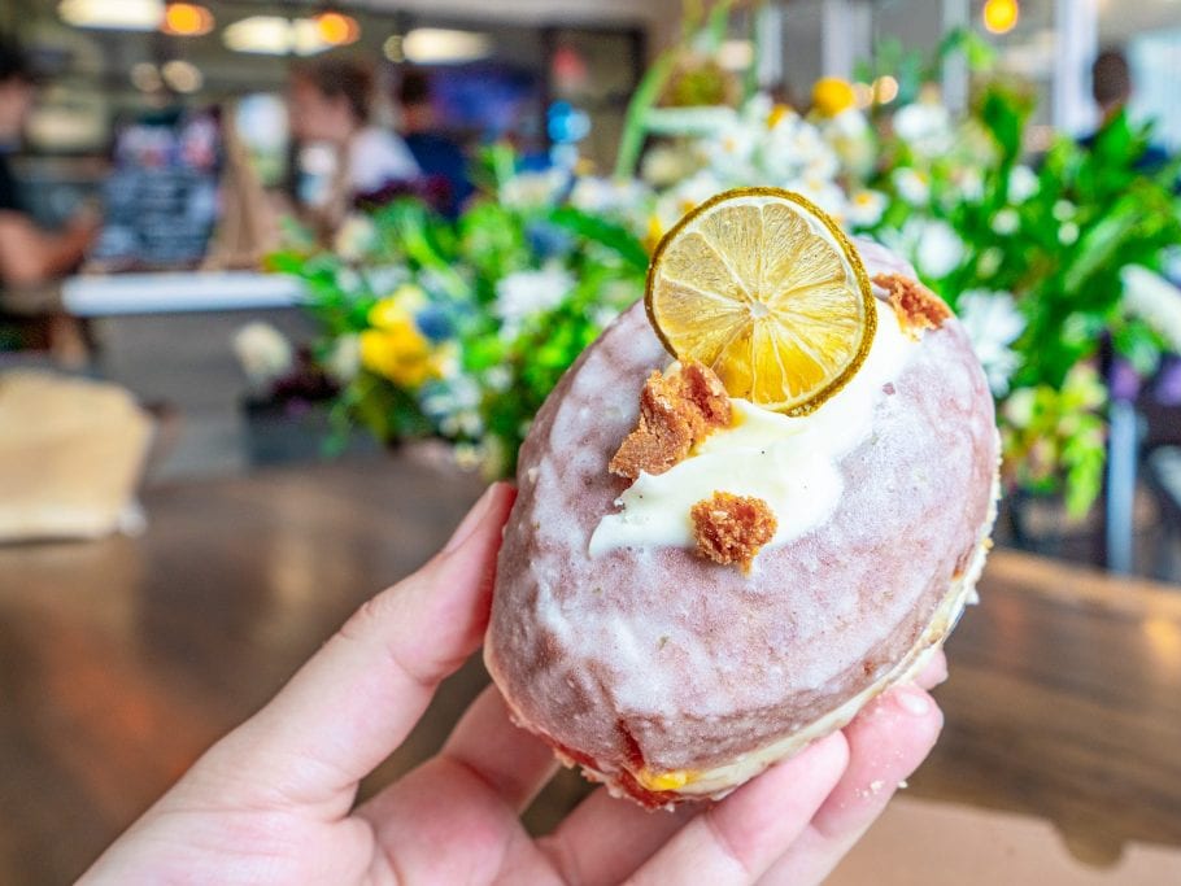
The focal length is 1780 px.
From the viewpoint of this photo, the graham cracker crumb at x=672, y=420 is 0.268 metres away.
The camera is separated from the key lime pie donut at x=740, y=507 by 0.266 metres.
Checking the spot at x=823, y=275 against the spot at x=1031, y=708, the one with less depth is the spot at x=823, y=275.
